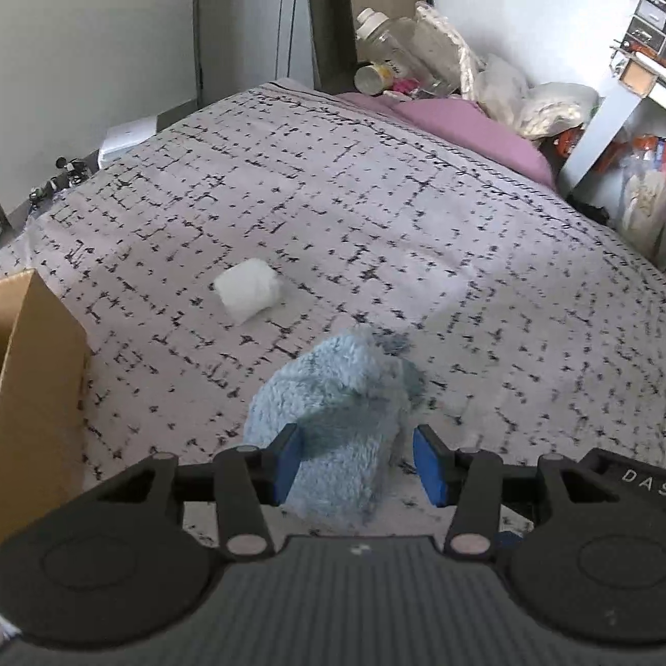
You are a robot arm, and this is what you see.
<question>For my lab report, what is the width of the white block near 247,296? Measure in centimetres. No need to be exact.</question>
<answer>It's about 5 cm across.</answer>
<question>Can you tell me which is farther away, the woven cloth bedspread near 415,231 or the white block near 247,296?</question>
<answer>That would be the woven cloth bedspread.</answer>
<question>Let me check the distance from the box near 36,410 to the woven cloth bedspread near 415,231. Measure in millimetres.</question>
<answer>They're about 340 mm apart.</answer>
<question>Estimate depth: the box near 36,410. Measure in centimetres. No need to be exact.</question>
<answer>The camera is 15 cm from the box near 36,410.</answer>
